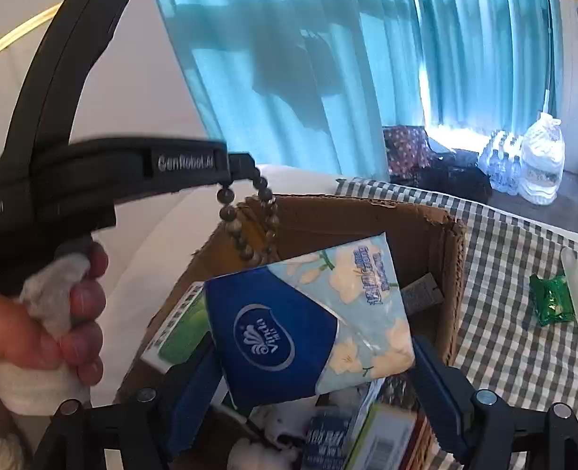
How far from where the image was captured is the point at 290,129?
0.878 metres

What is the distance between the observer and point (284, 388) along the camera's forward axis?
9.4cm

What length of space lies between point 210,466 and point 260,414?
93 millimetres

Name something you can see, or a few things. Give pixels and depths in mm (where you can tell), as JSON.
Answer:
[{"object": "grey checked cloth", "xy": [553, 391]}, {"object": "green wrapped snack", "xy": [553, 299], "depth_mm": 214}, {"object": "bead bracelet", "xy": [249, 221]}, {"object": "green carton", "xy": [180, 330], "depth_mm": 195}]

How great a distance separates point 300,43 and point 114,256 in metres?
0.776

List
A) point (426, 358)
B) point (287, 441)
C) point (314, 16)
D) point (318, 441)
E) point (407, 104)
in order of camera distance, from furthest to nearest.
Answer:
point (407, 104)
point (314, 16)
point (287, 441)
point (318, 441)
point (426, 358)

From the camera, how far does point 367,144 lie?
1202 millimetres

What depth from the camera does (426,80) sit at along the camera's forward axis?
1.540 m

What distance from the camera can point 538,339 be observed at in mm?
208

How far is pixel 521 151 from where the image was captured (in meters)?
1.050

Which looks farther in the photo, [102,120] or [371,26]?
[371,26]

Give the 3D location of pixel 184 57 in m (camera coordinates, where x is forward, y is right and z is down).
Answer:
(0.579, -0.262, -0.432)

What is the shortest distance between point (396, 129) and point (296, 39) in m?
0.871

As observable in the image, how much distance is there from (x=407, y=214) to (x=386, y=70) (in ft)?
4.733

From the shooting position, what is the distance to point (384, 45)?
3.975ft

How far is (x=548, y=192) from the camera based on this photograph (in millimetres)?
973

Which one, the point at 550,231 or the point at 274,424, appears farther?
the point at 550,231

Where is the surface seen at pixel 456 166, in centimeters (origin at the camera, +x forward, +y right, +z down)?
(127.8, 83.7, -36.7)
